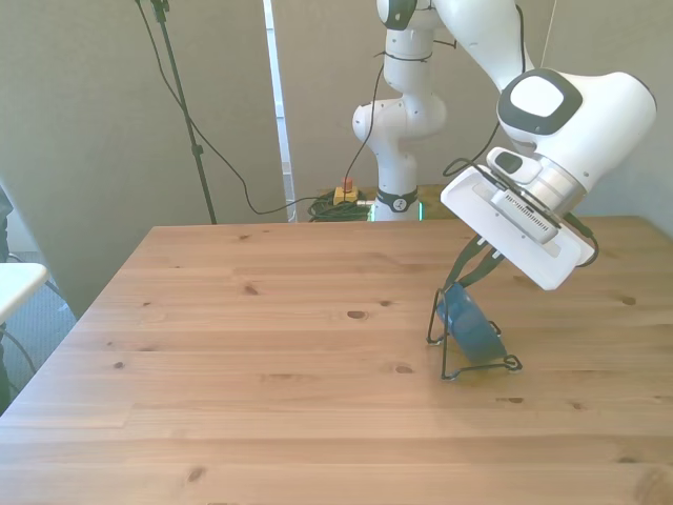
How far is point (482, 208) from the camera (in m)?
0.557
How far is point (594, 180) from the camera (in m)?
0.505
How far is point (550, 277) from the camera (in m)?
0.536
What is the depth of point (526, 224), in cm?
54.3
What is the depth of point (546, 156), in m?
0.514
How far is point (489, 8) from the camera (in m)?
0.621
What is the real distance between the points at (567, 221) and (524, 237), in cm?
5.8
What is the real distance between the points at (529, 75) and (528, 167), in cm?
12.6
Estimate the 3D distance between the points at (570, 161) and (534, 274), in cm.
14.7
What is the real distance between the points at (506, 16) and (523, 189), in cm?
29.9
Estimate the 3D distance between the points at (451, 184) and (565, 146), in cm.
14.2
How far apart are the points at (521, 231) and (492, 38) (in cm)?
33.0
